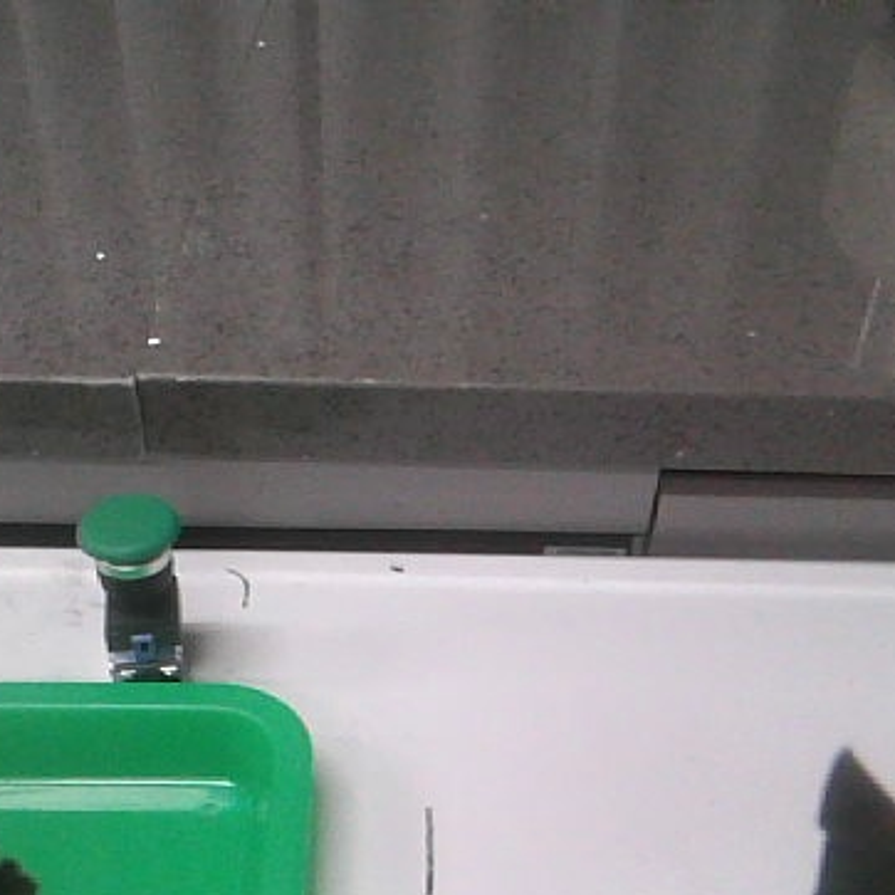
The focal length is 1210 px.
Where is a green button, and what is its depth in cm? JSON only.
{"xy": [127, 530], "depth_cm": 45.5}
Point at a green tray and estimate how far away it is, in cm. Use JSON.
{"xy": [154, 802], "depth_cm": 45.0}
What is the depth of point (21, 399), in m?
0.502
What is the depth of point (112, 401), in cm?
50.3
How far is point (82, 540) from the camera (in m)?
0.450
